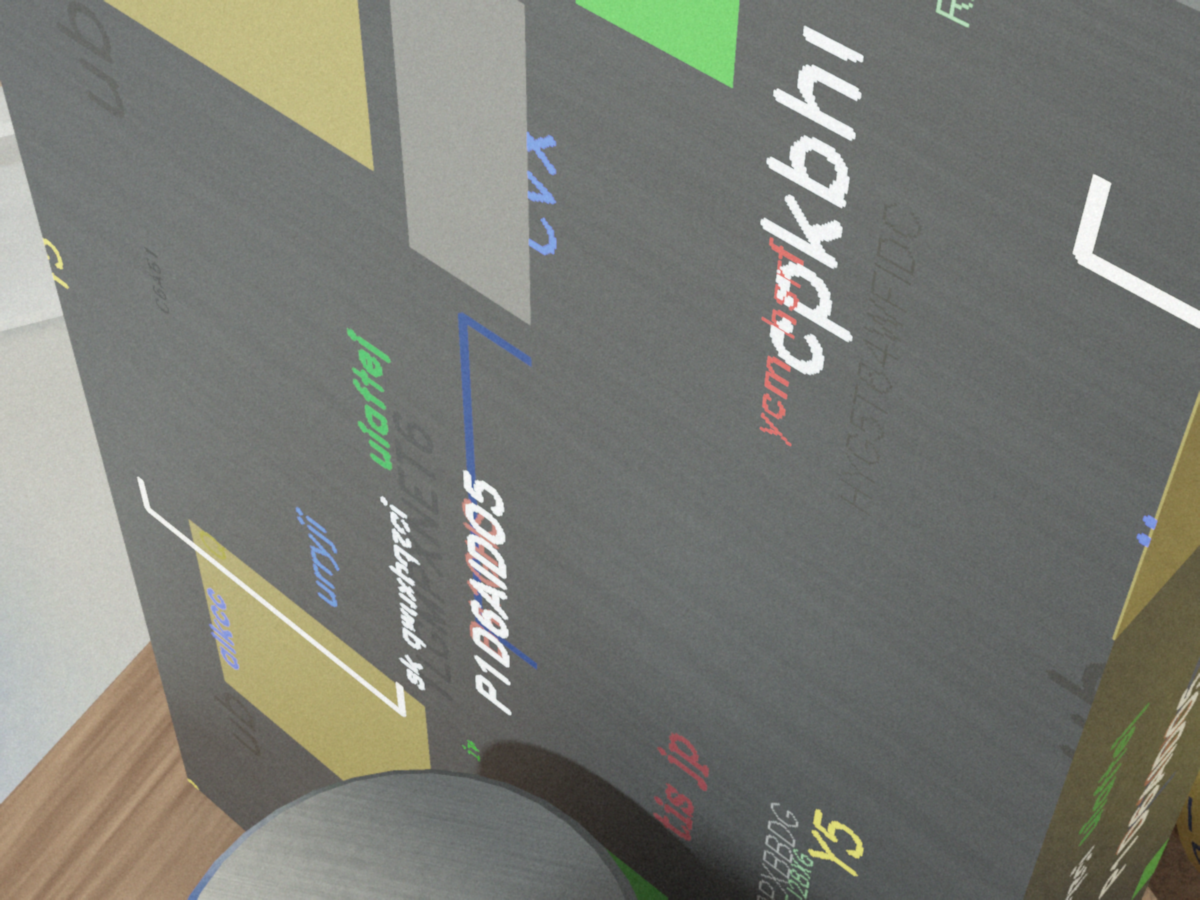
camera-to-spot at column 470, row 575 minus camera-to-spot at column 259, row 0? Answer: 4.8 centimetres
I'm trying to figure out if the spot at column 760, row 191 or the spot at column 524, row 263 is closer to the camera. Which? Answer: the spot at column 760, row 191
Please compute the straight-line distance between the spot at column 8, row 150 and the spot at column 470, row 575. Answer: 150.3 centimetres
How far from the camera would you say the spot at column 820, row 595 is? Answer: 21.6 centimetres
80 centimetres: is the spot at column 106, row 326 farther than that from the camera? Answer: no
